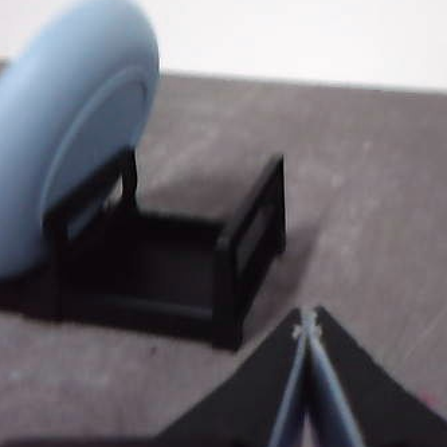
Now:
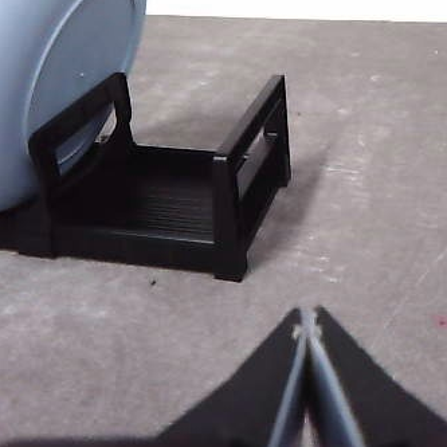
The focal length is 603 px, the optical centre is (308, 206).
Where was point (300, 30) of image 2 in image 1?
[297, 94]
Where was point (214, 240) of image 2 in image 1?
[212, 311]
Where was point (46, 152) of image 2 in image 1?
[59, 227]
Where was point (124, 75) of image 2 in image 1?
[132, 150]
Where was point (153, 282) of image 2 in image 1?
[153, 351]
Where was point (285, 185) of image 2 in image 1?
[280, 254]
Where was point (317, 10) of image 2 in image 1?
[314, 74]
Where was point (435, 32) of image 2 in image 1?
[425, 102]
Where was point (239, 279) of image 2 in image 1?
[235, 350]
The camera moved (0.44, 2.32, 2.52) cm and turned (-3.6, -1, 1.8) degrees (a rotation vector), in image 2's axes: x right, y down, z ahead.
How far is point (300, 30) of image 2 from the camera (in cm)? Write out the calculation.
In image 1: (297, 94)
Lens distortion: small
Without the rotation = (297, 94) rotated by (3.6, 1, -1.8) degrees = (303, 55)
Disparity in y = 55 − 30 = 25 px
Pixels from centre = 55 − 206 = -151 px
Depth = (focal length × move down − pixels from centre × move ahead) / disparity = (603 × 2.32 − (-151) × 2.52) / 25 = (1398.96 − (-380.52)) / 25 = 1779.48 / 25 = 71.2 cm
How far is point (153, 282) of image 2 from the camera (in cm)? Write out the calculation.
In image 1: (153, 351)
Lens distortion: small
Without the rotation = (153, 351) rotated by (3.6, 1, -1.8) degrees = (170, 315)
Disparity in y = 315 − 282 = 33 px
Pixels from centre = 315 − 206 = 109 px
Depth = (focal length × move down − pixels from centre × move ahead) / disparity = (603 × 2.32 − 109 × 2.52) / 33 = (1398.96 − 274.68) / 33 = 1124.28 / 33 = 34.1 cm
